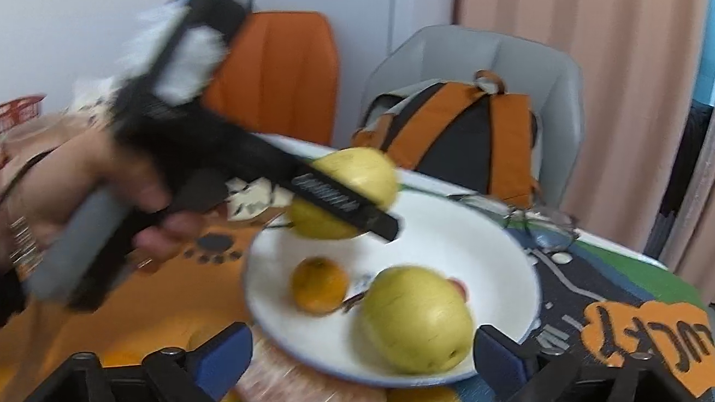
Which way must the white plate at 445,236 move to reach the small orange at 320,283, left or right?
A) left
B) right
A
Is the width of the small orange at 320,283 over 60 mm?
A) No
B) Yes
A
